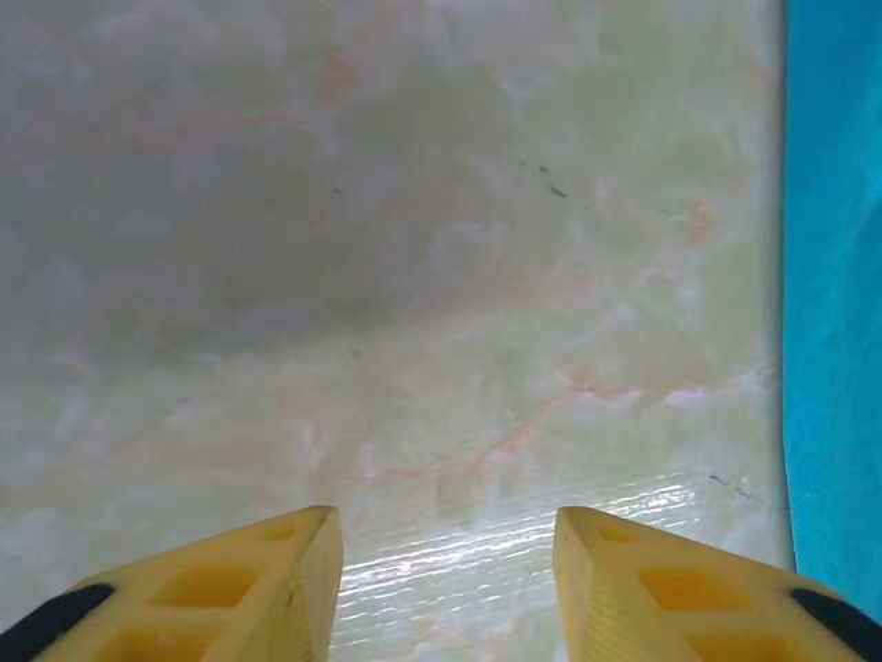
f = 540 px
The teal cloth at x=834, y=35 within 13 cm of the fingers' ends? Return a boolean. false
